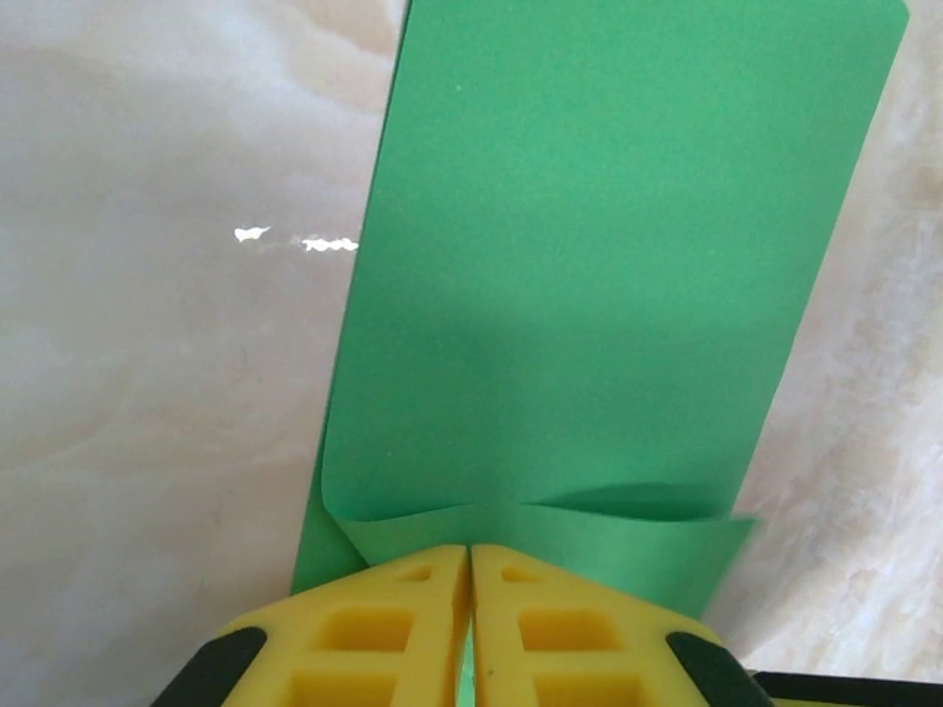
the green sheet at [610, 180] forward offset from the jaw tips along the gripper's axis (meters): 0.02
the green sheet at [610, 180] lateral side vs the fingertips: right
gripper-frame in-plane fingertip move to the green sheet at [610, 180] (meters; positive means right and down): [0.02, -0.06]
